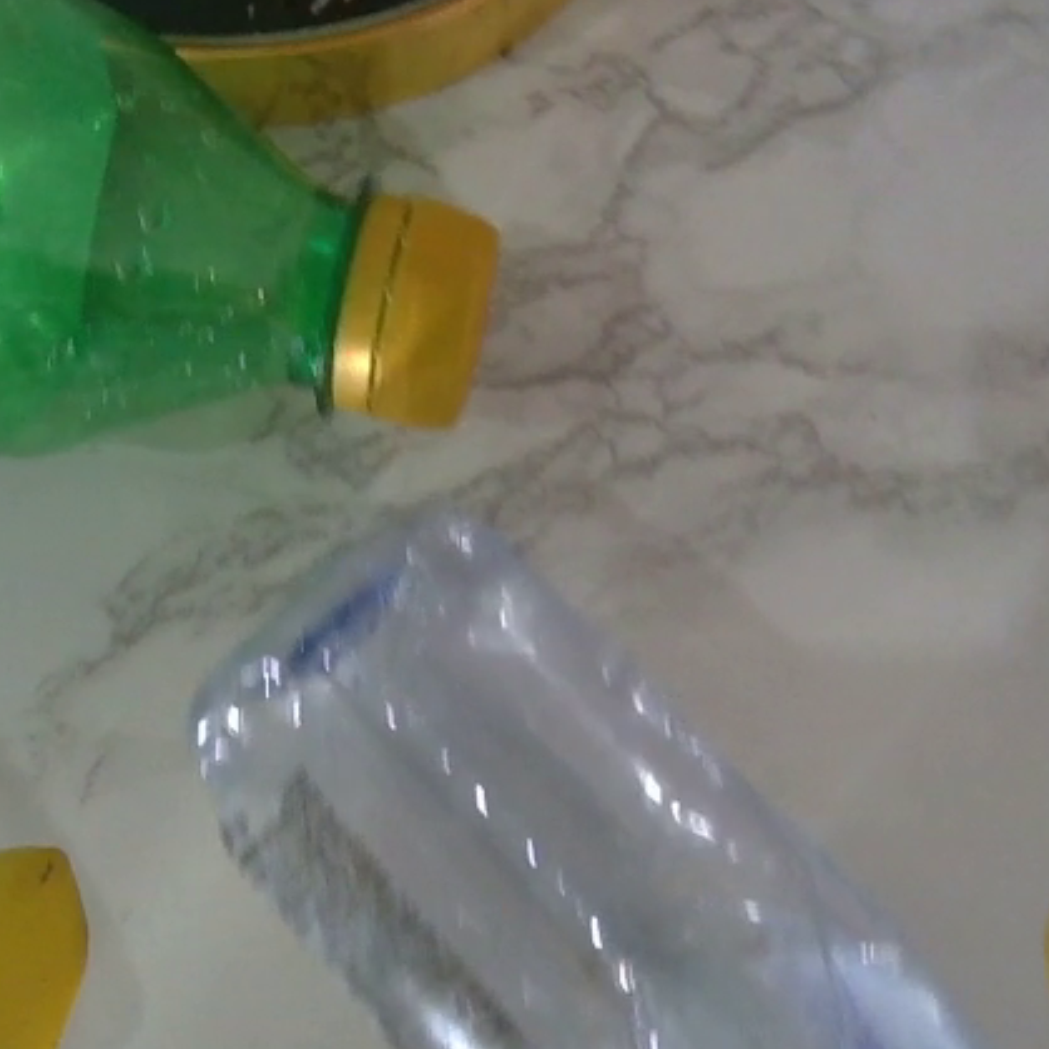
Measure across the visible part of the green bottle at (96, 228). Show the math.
True span ~ 5.2 cm
Opposite edges: (44, 449), (143, 34)
Span in pixels = sqrt((143 - 44)**2 + (449 - 34)**2) = 427 px
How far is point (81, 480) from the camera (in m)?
0.155
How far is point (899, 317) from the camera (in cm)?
17.1
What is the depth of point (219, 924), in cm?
15.0
